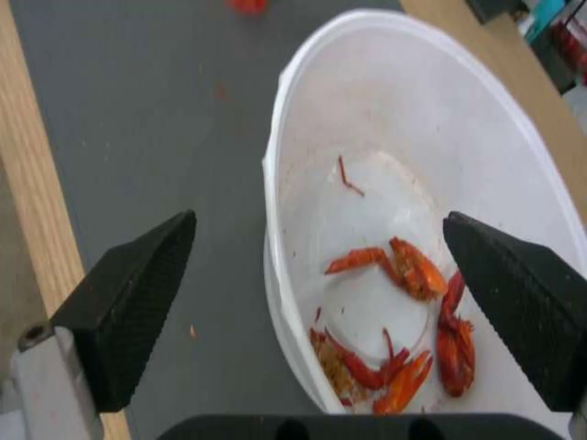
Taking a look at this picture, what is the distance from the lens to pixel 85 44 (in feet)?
0.734

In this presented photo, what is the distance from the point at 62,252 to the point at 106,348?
0.147 m

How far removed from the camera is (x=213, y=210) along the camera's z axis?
219 millimetres

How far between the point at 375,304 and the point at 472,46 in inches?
14.10

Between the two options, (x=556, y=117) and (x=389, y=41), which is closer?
(x=389, y=41)

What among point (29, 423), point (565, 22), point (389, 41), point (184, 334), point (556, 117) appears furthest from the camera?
point (565, 22)

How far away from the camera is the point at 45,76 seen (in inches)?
8.15

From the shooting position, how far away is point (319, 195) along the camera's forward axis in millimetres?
253

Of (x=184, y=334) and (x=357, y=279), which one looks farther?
(x=357, y=279)

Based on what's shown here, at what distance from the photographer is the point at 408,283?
0.238 m

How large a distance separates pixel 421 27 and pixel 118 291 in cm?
23.1

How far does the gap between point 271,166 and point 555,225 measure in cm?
21.9

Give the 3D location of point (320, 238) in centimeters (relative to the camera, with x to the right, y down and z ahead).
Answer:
(2.1, 1.1, 24.3)

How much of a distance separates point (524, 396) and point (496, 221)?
10.2cm

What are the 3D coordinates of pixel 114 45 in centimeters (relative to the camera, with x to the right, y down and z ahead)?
(-14.1, -10.2, 23.1)

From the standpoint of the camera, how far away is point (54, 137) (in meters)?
0.197

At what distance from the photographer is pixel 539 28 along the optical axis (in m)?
0.681

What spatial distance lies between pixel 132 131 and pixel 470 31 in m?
0.468

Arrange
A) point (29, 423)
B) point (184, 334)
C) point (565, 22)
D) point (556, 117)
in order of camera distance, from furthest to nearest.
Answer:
1. point (565, 22)
2. point (556, 117)
3. point (184, 334)
4. point (29, 423)

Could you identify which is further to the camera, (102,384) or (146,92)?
(146,92)

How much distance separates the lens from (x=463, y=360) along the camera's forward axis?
8.99 inches

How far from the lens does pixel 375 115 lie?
249 mm

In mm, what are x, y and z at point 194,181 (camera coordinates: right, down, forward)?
(-74, -21, 221)
